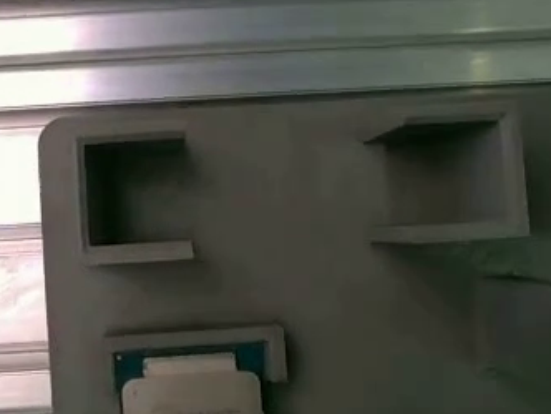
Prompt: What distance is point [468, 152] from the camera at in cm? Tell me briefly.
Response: Roughly 21.2cm.

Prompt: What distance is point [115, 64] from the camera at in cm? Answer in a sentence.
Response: The camera is 22.0cm from point [115, 64].

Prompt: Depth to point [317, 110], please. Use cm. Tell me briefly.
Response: Depth: 22.5cm.

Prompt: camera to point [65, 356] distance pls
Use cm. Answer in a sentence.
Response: It's roughly 20.8cm from the lens.

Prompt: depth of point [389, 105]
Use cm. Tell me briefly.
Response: Depth: 23.0cm.

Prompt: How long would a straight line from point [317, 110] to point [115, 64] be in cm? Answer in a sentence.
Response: It's about 7.0cm.

